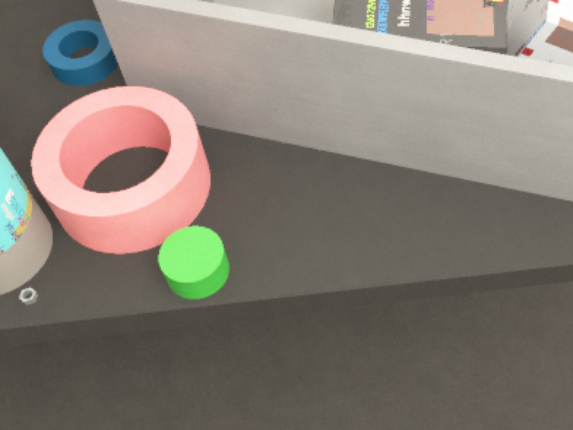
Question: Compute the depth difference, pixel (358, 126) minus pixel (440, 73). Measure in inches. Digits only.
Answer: 2.8

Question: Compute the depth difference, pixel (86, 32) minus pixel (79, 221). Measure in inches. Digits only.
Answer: 5.1

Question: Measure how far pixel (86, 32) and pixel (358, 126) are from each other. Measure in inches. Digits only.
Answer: 10.1

